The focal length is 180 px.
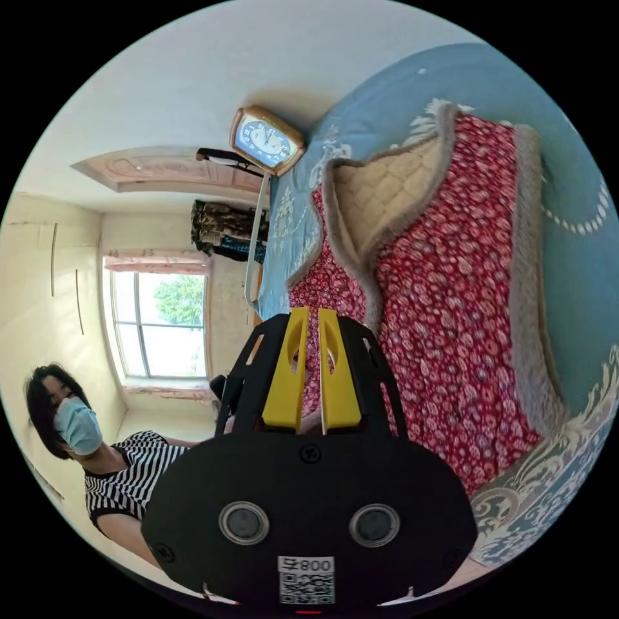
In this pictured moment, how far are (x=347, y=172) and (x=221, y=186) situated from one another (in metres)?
1.551

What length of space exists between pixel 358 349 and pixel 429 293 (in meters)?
0.164

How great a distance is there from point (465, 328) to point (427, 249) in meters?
0.105

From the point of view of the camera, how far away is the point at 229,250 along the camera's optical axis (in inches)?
78.66

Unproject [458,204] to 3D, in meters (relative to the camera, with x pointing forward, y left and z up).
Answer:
(0.144, -0.169, 0.127)

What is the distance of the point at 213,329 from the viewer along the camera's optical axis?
2.679 m

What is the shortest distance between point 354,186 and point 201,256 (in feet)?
8.163

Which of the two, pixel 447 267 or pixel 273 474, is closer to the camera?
pixel 273 474

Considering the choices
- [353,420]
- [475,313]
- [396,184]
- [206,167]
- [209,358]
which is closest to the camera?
[353,420]

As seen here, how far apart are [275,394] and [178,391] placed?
3.647m

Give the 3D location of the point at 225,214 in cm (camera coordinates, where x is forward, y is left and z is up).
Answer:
(152.2, 85.4, 99.6)

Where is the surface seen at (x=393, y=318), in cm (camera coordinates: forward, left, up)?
(23.8, -11.3, -0.5)

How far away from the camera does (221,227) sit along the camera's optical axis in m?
1.543

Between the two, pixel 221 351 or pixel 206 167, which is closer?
pixel 206 167

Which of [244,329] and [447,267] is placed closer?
[447,267]

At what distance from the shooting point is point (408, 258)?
216mm

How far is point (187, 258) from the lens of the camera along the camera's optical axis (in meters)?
2.050

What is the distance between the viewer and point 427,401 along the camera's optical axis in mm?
180

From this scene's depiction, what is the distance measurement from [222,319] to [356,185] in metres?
2.838

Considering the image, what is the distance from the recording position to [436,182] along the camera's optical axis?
16.1cm

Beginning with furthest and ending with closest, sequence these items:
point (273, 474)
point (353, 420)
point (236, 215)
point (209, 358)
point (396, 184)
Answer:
point (209, 358) > point (236, 215) > point (396, 184) > point (353, 420) > point (273, 474)

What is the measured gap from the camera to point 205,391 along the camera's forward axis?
2804mm

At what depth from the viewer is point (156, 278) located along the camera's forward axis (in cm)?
212.1
